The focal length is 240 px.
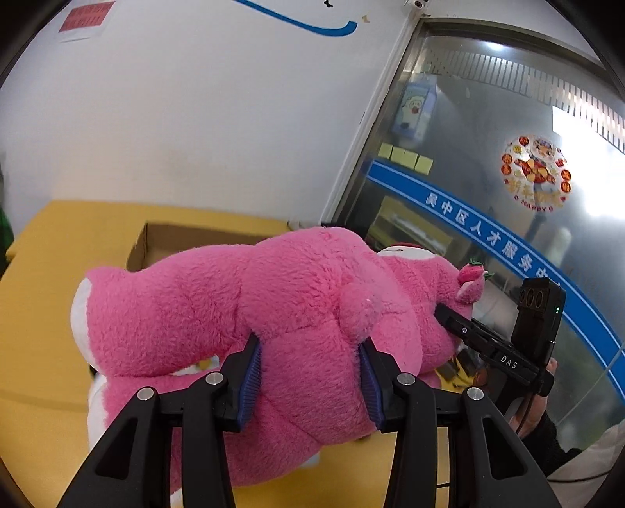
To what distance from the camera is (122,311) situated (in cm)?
9.4

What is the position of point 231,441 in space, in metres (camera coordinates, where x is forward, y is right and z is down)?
(0.082, -0.034, 0.076)

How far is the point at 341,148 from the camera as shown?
1060 mm

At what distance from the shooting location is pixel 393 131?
3.362 feet

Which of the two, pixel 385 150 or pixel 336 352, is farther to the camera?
pixel 385 150

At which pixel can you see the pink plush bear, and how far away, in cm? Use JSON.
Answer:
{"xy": [274, 297], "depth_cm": 10.3}

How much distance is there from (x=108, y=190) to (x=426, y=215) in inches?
51.86

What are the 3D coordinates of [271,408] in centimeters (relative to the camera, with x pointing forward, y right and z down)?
(9.3, -1.6, 6.1)

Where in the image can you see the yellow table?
(35, 313)

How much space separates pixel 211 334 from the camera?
11.1 centimetres

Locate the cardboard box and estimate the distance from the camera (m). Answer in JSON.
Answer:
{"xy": [176, 238], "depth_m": 0.567}

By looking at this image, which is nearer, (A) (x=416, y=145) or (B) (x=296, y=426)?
(B) (x=296, y=426)

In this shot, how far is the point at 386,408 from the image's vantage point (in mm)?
65

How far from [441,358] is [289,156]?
99.6 centimetres

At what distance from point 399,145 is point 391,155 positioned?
68 millimetres

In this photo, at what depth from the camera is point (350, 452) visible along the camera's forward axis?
328mm

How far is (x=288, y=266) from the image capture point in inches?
4.27

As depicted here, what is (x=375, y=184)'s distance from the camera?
1143 mm

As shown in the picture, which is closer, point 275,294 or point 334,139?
point 275,294

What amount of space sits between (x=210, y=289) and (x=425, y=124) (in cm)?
117.5
